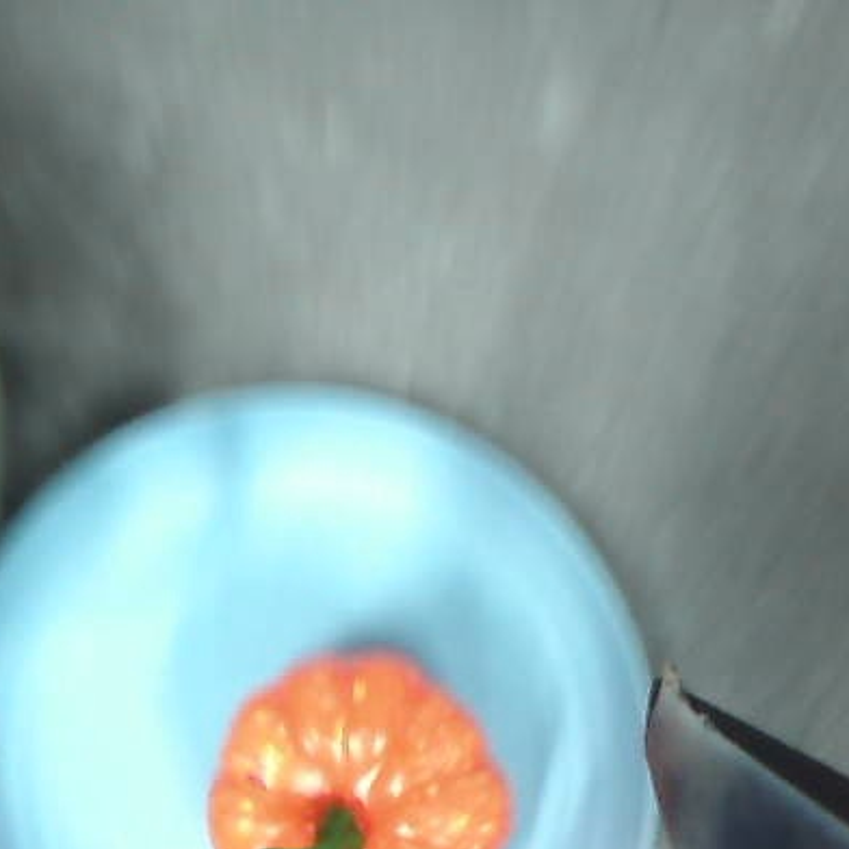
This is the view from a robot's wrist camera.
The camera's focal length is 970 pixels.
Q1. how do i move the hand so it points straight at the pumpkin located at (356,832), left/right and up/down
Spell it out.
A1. one centimetre right and eight centimetres down

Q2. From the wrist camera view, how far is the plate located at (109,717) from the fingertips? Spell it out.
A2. eighteen centimetres

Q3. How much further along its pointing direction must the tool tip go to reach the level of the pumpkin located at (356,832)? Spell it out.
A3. seven centimetres

